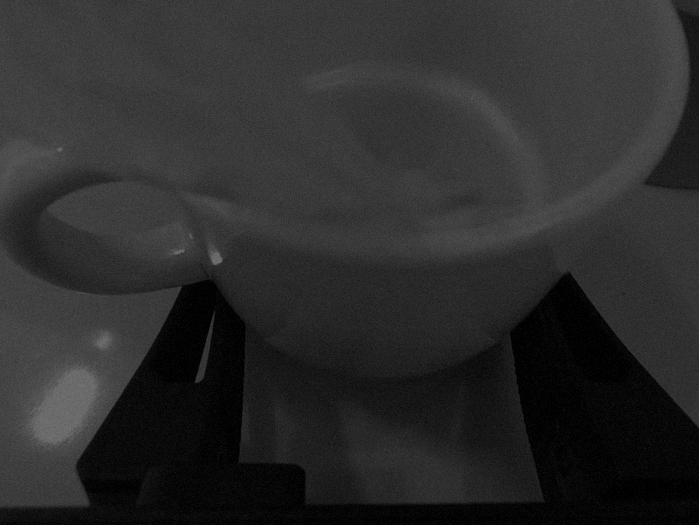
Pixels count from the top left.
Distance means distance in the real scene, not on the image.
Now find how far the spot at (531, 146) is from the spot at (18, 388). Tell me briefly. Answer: 0.148 m
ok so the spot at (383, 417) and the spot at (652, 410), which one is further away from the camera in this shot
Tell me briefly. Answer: That would be the spot at (383, 417).
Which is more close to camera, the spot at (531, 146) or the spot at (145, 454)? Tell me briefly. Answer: That would be the spot at (145, 454).
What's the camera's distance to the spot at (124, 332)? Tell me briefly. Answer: That's 0.123 m.
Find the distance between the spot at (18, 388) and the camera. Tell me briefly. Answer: Roughly 0.116 m from the viewpoint.
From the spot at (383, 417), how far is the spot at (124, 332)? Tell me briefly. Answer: My estimate is 0.070 m.
